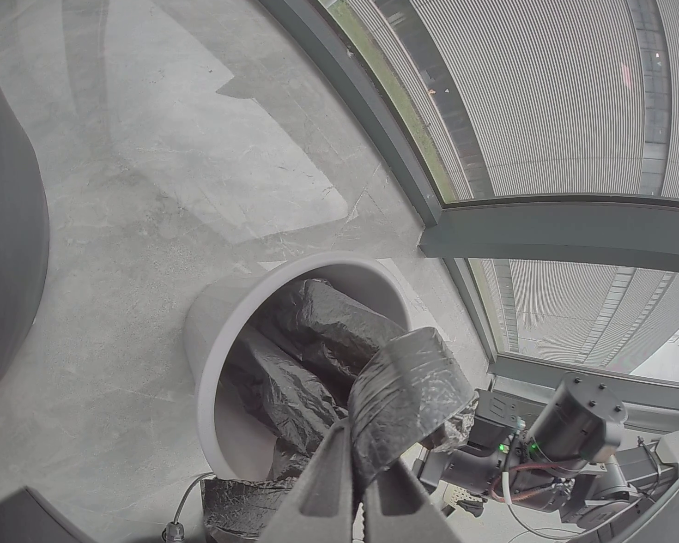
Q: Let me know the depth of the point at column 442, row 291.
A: 839 mm
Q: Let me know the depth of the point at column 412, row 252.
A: 686 mm
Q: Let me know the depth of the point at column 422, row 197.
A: 637 mm
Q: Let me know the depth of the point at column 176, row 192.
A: 290 mm
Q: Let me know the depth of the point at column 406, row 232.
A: 660 mm
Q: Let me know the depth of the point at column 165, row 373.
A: 274 mm
